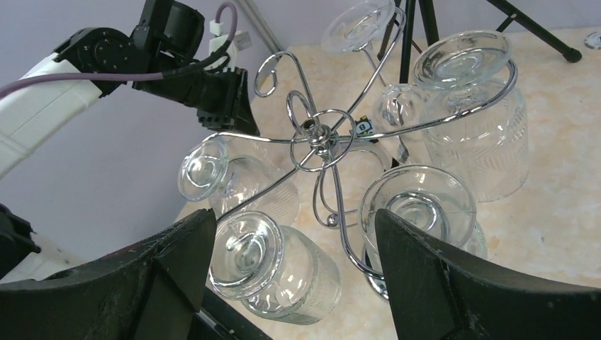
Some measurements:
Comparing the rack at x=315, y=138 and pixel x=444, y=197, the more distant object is the rack at x=315, y=138.
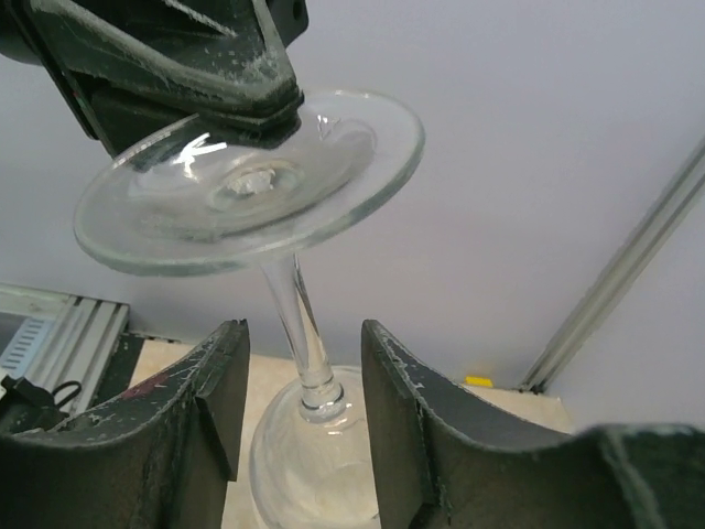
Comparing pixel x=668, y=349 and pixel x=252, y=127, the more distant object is pixel x=668, y=349.
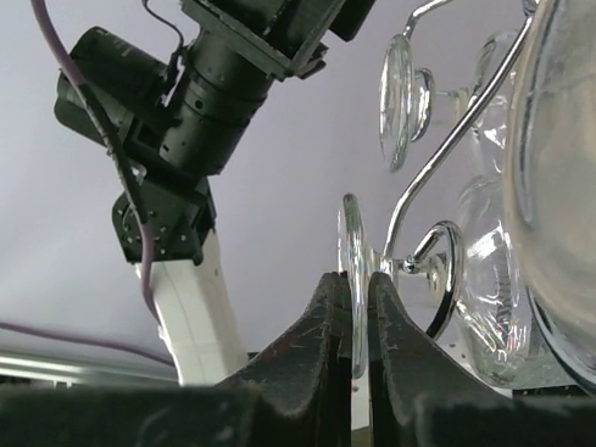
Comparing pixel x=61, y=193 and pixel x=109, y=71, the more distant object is pixel x=61, y=193.
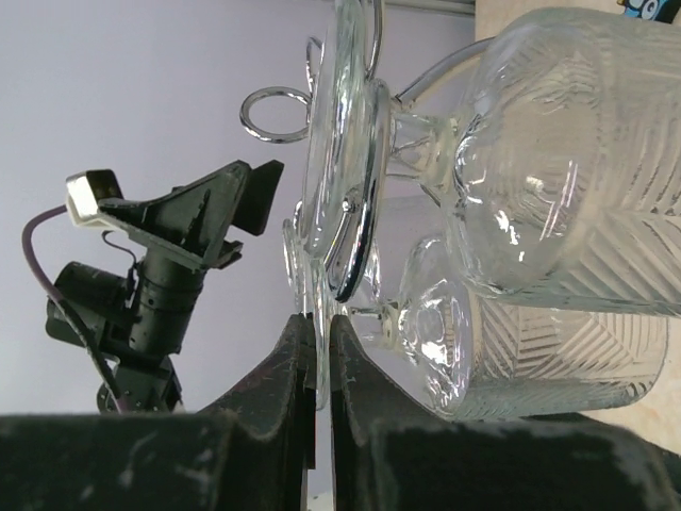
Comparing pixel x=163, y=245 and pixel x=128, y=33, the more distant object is pixel x=128, y=33.
